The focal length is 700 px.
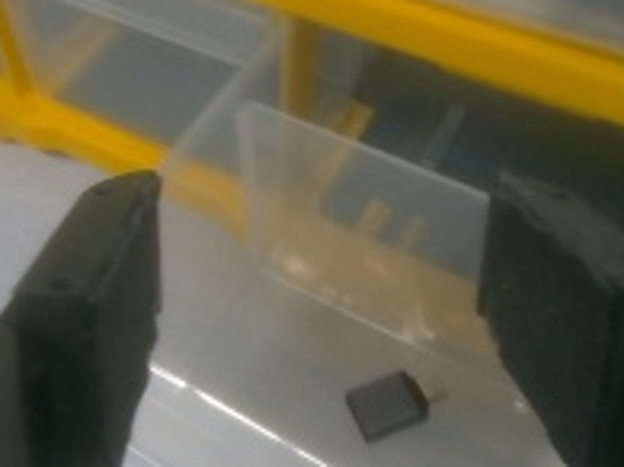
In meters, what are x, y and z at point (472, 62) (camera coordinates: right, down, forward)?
(0.037, -0.040, 0.160)

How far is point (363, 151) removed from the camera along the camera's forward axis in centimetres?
15.9

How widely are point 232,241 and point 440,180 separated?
7.4 cm

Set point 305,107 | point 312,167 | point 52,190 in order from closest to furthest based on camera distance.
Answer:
1. point 312,167
2. point 305,107
3. point 52,190

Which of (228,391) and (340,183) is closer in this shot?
(340,183)

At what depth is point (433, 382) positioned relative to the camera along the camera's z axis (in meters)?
0.233

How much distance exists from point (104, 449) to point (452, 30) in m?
0.121

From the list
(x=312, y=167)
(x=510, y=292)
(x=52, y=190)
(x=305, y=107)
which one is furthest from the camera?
(x=52, y=190)

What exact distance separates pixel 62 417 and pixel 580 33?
0.128m

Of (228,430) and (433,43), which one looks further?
(228,430)

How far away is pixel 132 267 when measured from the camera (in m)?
0.083

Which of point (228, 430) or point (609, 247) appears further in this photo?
point (228, 430)

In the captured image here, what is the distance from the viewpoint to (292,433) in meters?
0.221

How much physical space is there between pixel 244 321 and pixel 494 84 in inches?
4.84

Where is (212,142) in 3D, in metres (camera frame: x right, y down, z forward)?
(-0.023, -0.021, 0.160)

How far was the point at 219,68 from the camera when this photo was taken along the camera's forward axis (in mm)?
213

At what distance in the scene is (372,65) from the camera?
0.612 ft

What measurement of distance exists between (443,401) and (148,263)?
0.159 meters

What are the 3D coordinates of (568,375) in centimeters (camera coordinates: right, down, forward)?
(3.1, 1.7, 8.9)

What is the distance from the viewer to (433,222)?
166 millimetres

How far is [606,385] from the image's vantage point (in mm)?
82

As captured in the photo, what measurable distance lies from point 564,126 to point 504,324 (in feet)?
0.274

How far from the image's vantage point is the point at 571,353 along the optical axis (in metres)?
0.087
